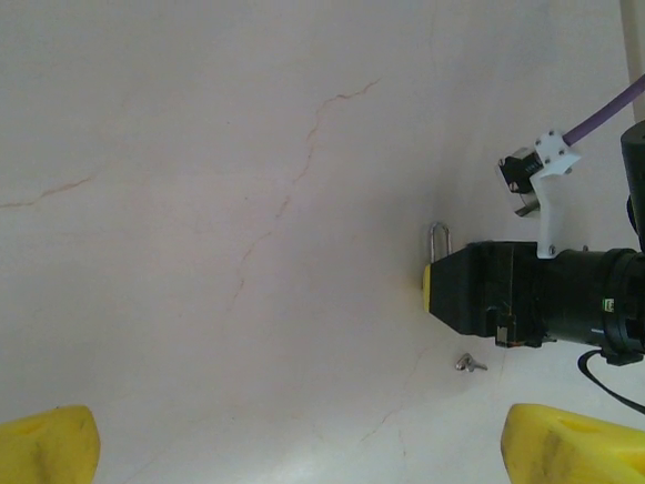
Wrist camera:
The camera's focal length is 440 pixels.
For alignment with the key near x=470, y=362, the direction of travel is right.
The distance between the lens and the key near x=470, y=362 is 0.38 m.
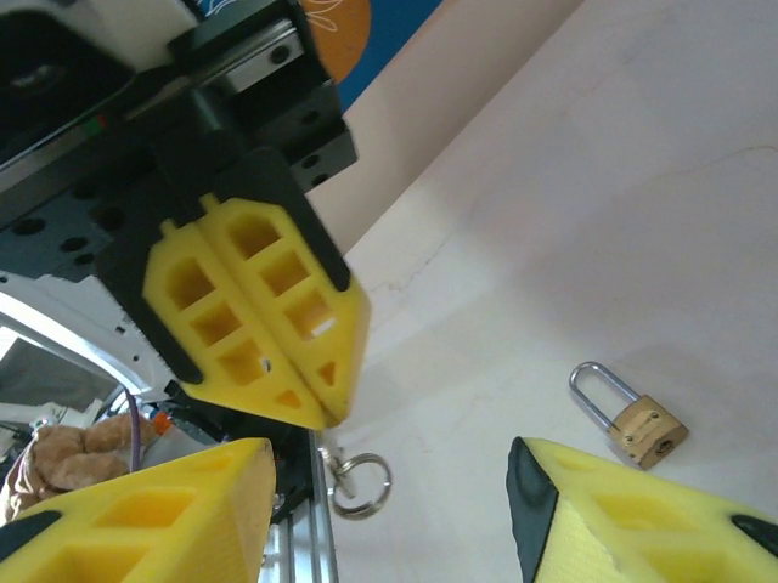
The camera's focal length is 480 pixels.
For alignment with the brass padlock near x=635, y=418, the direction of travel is right.
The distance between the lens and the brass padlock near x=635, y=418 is 0.25 m.
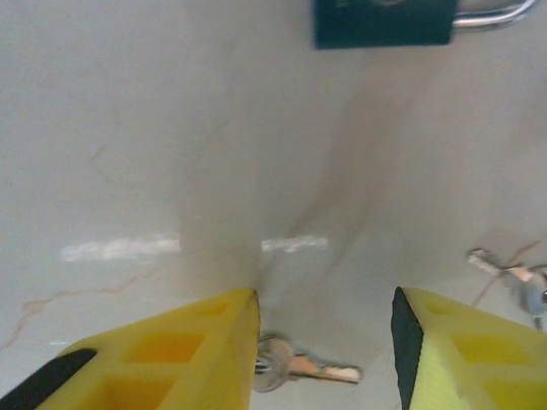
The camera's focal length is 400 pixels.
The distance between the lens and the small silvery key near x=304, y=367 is 0.11 m.
